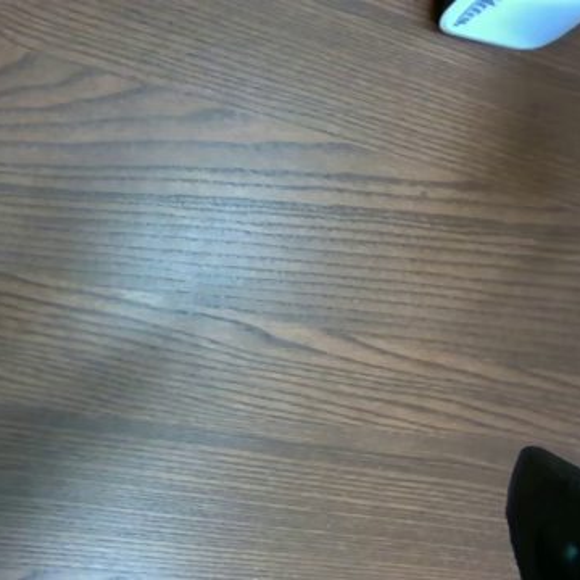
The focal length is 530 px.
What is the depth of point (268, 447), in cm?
32.5
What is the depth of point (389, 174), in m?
0.342
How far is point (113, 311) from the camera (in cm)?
30.0
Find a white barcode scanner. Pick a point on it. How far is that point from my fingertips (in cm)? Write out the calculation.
Where the fingertips would meet: pixel (220, 476), depth: about 9.5 cm
White barcode scanner: pixel (522, 24), depth: about 32.9 cm
Forward = object depth - fingertip depth = 32.9 - 9.5 = 23.4 cm
Right of the fingertips: about 18.9 cm
Down from the fingertips: about -20.3 cm
Total distance = sqrt(forward^2 + right^2 + down^2) = sqrt(23.4^2 + 18.9^2 + (-20.3)^2) = 36.3 cm
